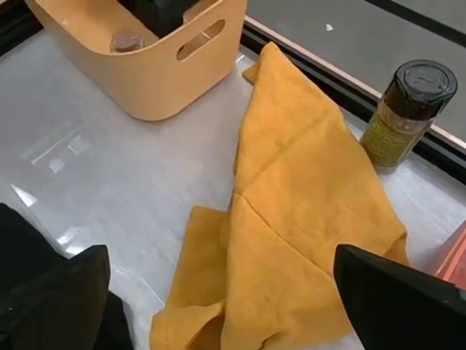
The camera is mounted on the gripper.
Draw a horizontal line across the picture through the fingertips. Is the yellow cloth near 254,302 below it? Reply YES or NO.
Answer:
YES
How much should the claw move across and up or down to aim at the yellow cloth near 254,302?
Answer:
36 mm right, 108 mm down
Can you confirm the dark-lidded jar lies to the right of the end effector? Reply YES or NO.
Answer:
YES
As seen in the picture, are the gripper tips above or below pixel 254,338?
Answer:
above
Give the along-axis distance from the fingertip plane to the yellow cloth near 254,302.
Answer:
around 124 mm
